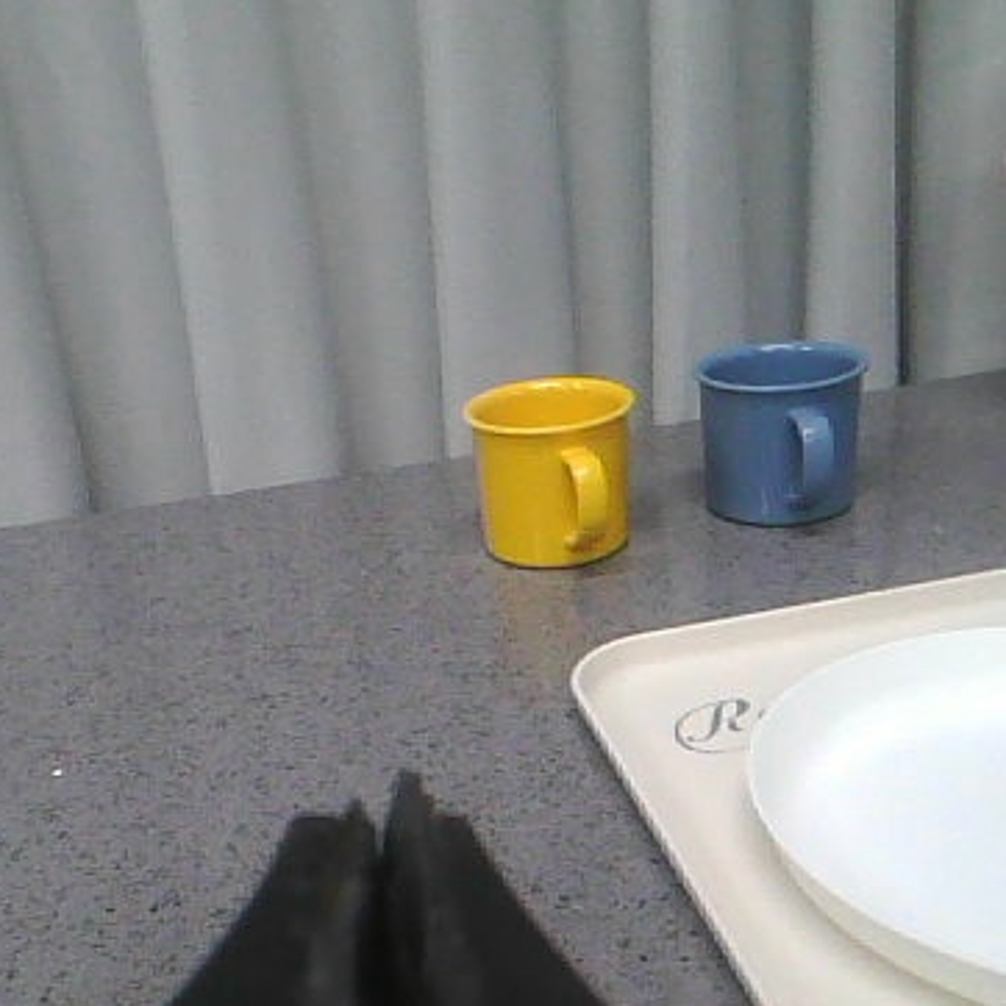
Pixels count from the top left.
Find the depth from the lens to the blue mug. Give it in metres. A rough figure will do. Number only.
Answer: 0.61
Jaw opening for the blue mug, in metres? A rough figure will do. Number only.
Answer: 0.07
